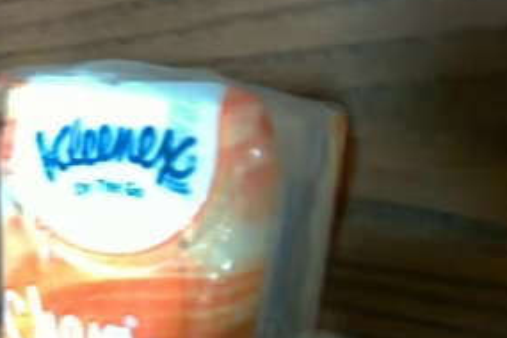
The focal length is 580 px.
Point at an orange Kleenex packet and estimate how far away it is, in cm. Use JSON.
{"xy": [169, 164], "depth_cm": 7.9}
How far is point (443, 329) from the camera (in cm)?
9.6
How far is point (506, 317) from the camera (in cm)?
9.0
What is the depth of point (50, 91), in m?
0.09
